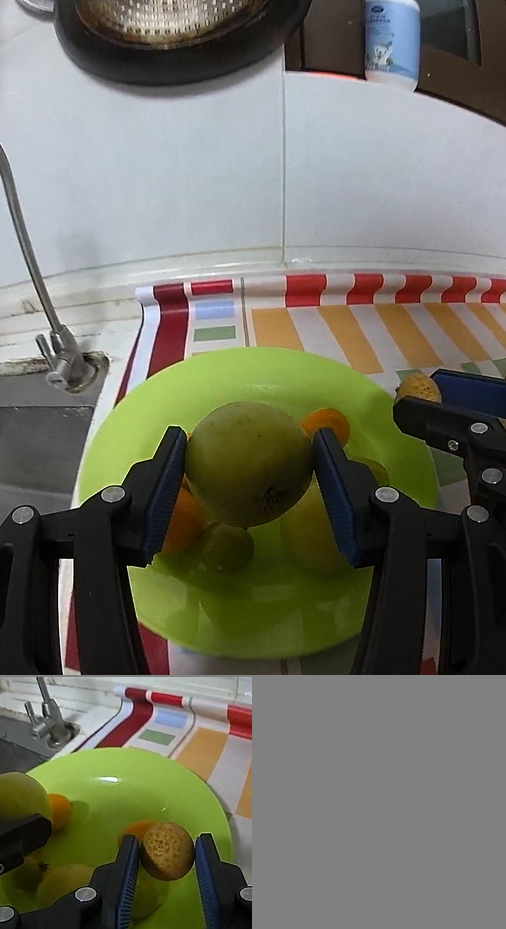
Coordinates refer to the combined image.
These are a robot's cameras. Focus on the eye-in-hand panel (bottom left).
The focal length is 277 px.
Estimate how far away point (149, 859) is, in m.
0.108
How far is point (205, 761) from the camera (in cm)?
28.4
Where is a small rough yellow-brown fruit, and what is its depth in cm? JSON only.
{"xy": [167, 849], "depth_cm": 10.8}
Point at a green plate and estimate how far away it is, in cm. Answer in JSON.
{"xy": [184, 787], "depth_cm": 23.6}
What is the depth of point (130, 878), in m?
0.089
